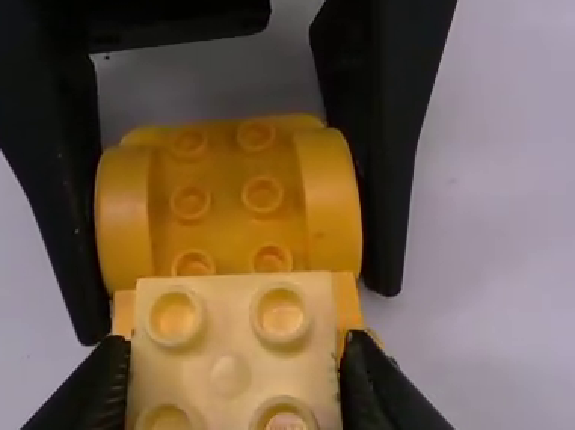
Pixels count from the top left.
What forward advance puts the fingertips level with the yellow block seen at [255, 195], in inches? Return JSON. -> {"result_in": 1.6}
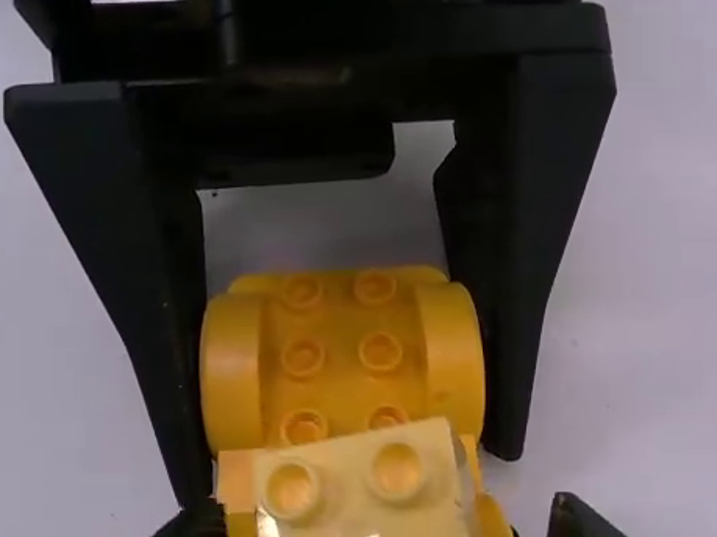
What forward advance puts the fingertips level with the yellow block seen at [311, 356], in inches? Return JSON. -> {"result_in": 1.5}
